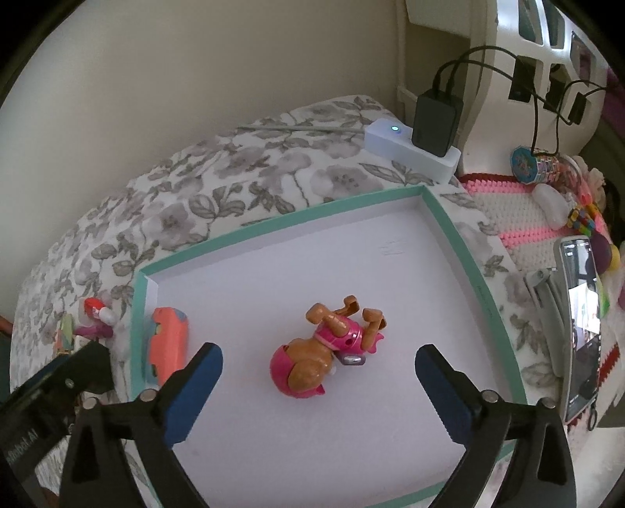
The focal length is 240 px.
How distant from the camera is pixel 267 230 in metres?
0.204

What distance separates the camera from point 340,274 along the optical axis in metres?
0.196

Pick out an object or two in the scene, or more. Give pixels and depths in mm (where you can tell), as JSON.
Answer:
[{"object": "phone", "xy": [578, 332]}, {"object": "black charger", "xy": [437, 122], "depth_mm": 180}, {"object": "pink crocheted mat", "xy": [514, 211], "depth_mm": 220}]

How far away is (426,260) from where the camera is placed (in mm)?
192

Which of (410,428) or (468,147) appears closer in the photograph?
(410,428)

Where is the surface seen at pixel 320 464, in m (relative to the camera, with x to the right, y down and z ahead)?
(0.003, 0.134, 0.132)

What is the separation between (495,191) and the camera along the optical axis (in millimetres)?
234

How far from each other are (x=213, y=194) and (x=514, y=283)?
33.7cm

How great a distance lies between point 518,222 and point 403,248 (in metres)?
0.177

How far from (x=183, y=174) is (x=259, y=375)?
12.59 inches

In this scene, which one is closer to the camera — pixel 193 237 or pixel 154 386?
pixel 154 386

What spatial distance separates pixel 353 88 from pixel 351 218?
36.1cm

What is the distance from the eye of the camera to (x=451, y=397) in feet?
0.228

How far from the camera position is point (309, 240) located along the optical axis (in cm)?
21.4

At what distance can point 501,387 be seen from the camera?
0.130m

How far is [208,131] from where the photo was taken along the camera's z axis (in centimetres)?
37.1

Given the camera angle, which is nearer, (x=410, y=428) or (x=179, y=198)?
(x=410, y=428)

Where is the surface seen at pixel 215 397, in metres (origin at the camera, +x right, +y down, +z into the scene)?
(-0.081, 0.097, 0.162)
